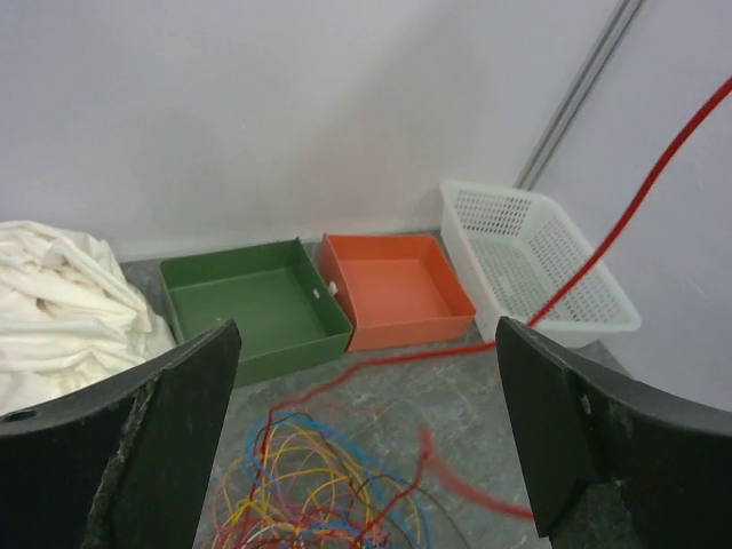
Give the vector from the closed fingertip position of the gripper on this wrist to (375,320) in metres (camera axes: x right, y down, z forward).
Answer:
(0.007, 0.049, 0.528)

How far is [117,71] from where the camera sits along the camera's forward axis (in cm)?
48.9

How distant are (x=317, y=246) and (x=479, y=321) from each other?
0.30 m

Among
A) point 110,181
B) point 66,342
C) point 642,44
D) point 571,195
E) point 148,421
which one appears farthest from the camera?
point 571,195

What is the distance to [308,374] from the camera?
0.58 meters

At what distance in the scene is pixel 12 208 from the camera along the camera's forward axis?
1.789ft

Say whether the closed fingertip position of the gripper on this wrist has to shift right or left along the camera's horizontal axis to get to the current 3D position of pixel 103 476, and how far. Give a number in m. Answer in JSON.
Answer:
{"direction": "left", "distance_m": 0.043}

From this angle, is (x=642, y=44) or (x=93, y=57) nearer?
(x=93, y=57)

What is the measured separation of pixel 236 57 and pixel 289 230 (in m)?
0.30

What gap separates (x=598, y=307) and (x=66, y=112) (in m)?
0.80

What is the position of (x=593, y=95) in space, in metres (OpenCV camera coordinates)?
(0.396, -0.325, 0.797)

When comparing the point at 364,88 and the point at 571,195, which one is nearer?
the point at 364,88

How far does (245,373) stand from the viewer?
0.53 metres

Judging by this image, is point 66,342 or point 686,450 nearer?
point 686,450

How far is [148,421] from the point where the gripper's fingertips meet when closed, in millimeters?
75

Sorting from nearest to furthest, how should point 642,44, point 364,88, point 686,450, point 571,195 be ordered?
point 686,450
point 364,88
point 642,44
point 571,195

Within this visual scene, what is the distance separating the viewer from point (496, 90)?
74.1 centimetres

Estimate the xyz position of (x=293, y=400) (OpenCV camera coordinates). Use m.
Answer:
(-0.097, 0.154, 0.552)

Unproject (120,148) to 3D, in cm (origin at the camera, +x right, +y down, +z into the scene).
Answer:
(-31.1, -15.9, 54.9)

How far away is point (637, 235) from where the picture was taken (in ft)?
2.48

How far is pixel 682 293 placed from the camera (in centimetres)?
70.5

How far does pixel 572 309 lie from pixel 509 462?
339 millimetres

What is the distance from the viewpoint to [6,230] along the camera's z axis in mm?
477

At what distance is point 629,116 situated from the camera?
2.446 feet

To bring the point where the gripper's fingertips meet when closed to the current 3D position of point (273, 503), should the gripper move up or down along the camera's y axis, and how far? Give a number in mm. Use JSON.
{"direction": "down", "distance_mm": 218}

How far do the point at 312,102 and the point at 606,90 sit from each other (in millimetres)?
522

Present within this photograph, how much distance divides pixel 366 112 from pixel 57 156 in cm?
40.3
